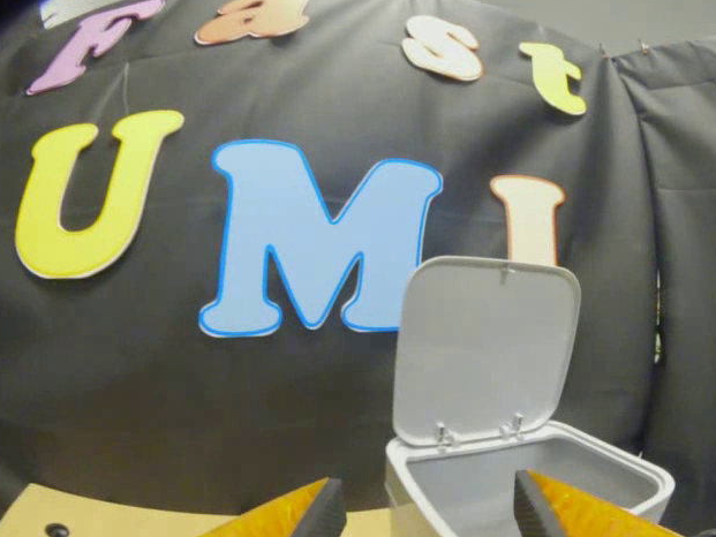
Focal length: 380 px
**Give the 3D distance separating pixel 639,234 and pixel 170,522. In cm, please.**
127.4

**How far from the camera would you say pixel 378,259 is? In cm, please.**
60.7

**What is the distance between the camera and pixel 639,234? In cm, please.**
72.9

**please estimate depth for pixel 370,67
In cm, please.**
65.0

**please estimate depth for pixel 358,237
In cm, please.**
59.8

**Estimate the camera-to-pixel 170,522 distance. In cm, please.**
46.1

